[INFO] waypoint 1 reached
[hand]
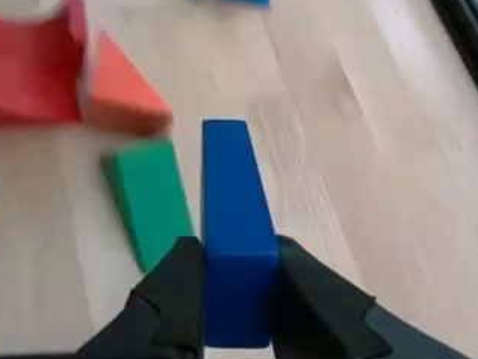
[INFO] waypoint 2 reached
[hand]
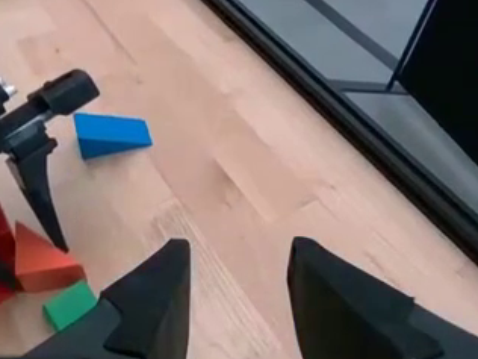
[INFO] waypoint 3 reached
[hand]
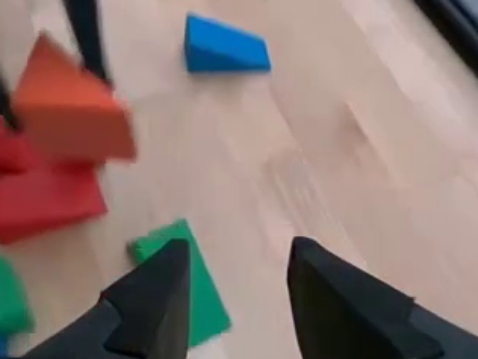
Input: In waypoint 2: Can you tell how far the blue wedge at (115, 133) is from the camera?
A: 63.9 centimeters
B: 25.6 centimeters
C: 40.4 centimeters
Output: C: 40.4 centimeters
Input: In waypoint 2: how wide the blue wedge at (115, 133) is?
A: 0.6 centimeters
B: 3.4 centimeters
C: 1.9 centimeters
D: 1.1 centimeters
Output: B: 3.4 centimeters
